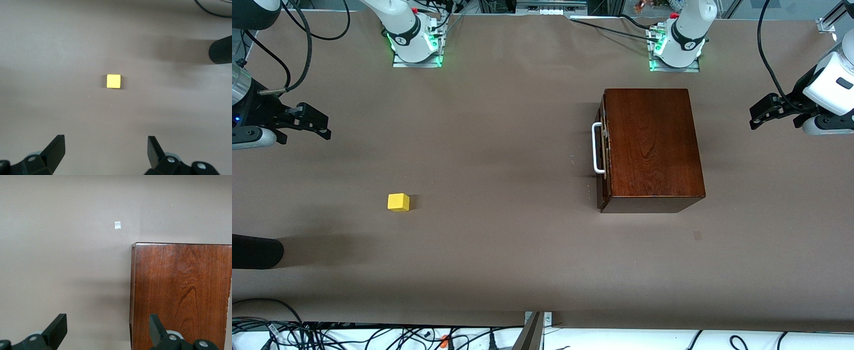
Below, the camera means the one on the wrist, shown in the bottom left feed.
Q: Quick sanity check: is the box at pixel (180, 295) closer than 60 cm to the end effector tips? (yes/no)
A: yes
